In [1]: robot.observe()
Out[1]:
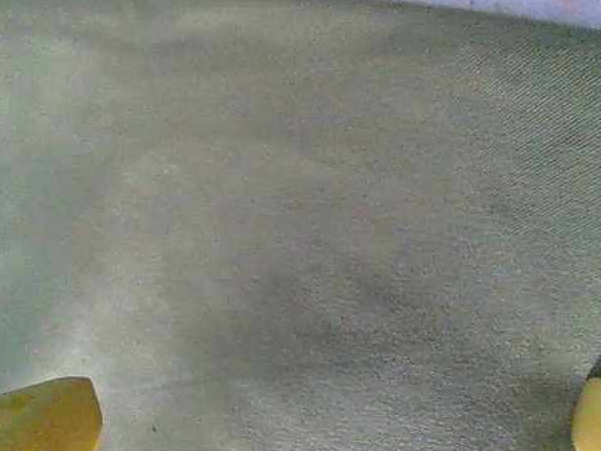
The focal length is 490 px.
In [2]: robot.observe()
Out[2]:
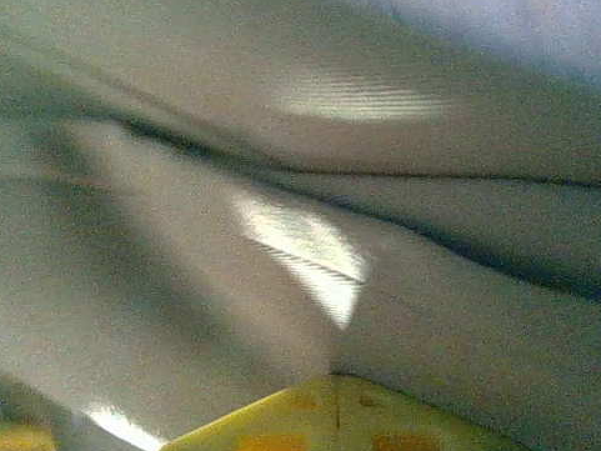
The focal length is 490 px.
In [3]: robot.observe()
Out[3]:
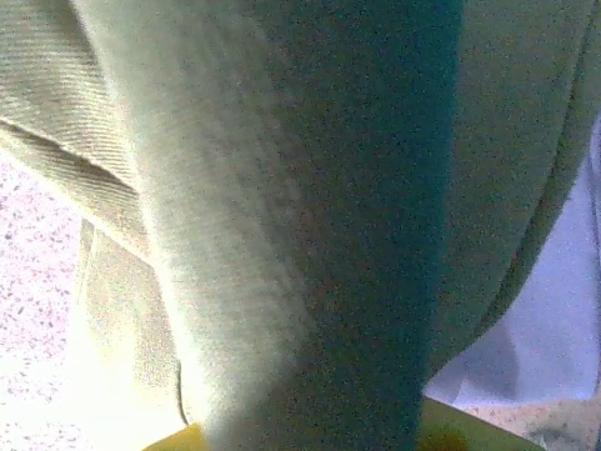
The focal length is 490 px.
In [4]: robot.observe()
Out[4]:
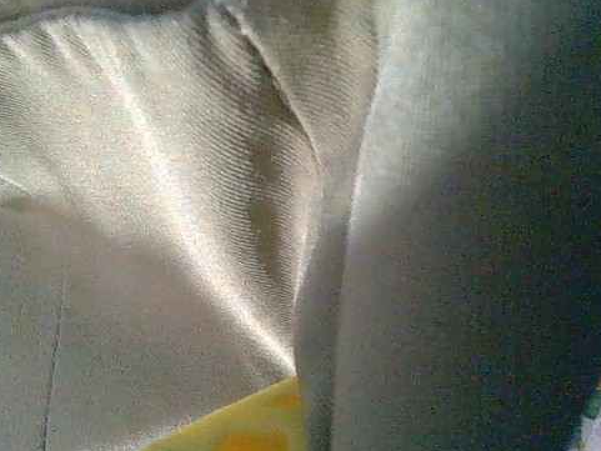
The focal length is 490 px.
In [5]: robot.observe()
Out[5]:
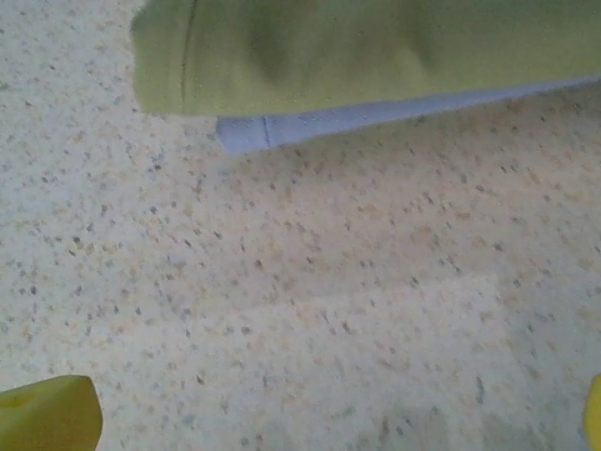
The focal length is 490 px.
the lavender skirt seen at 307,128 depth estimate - 16.5 cm
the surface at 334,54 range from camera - 14.3 cm
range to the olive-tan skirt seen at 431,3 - 14.4 cm
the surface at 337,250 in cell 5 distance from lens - 18.0 cm
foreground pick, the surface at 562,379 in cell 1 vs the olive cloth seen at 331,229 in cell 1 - the surface at 562,379 in cell 1
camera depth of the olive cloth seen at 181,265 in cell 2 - 11.6 cm
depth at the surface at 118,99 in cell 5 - 23.1 cm
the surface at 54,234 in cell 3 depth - 28.3 cm
